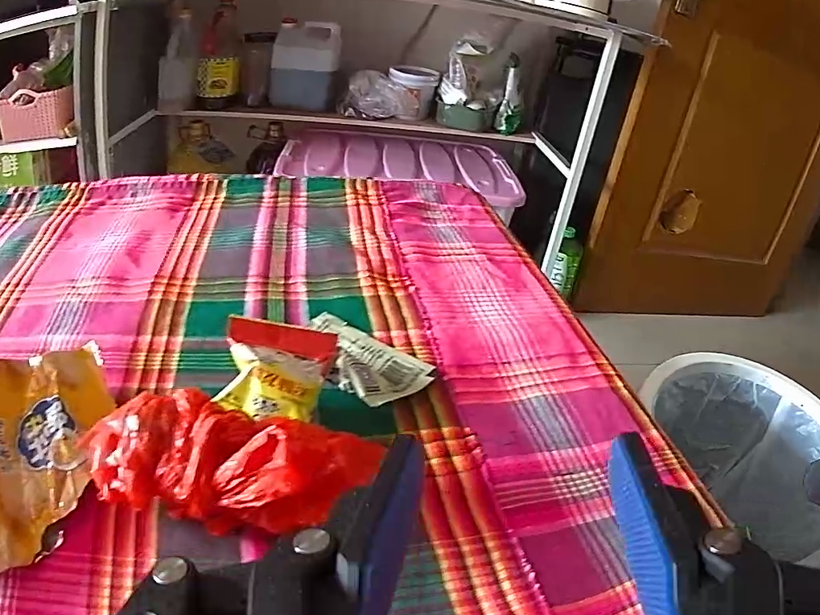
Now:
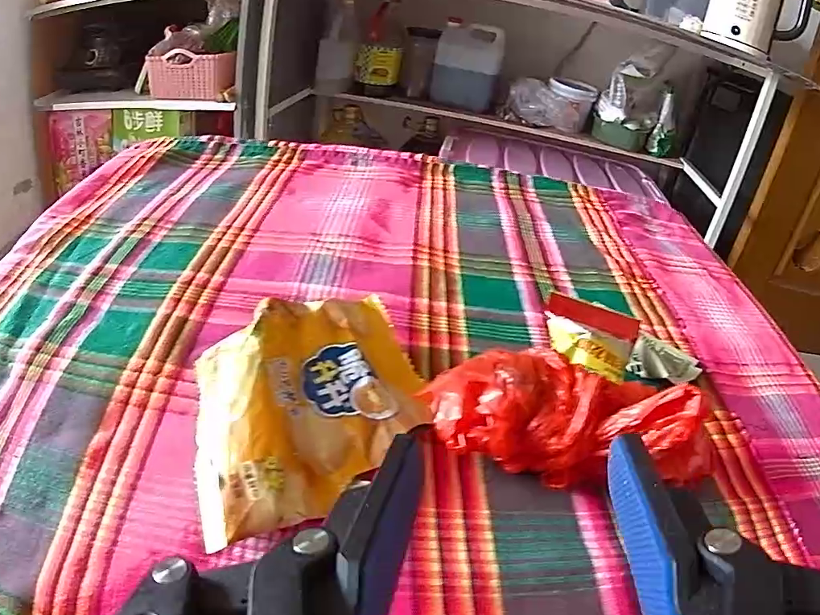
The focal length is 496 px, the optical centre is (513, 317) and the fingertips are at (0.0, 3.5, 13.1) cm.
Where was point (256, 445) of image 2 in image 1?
out of view
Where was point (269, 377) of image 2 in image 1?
out of view
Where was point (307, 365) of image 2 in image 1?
[23, 421]
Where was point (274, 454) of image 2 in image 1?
out of view
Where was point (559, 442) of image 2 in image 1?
[181, 491]
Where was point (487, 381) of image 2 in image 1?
[120, 430]
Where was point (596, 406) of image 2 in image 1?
[207, 453]
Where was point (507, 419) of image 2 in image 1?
[132, 469]
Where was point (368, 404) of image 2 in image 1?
[59, 456]
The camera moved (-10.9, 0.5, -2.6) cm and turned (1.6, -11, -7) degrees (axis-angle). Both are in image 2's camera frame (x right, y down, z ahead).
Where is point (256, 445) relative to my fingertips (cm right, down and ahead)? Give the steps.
Same point in image 1: out of view, so can't triangulate
Depth by eye ≈ 15.6 cm
Right of the camera ≈ -9.2 cm
Down from the camera ≈ 4.6 cm
Offset = (right, down, depth) - fingertips = (-9.2, 4.6, 15.6) - (0.0, 3.5, 13.1) = (-9.2, 1.1, 2.5) cm
Between the fingers? no
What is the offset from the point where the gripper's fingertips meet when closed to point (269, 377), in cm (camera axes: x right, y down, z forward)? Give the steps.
Same point in image 1: out of view, so can't triangulate
Depth by eye ≈ 17.8 cm
Right of the camera ≈ -9.6 cm
Down from the camera ≈ 2.4 cm
Offset = (right, down, depth) - fingertips = (-9.6, 2.4, 17.8) - (0.0, 3.5, 13.1) = (-9.6, -1.1, 4.7) cm
Between the fingers? no
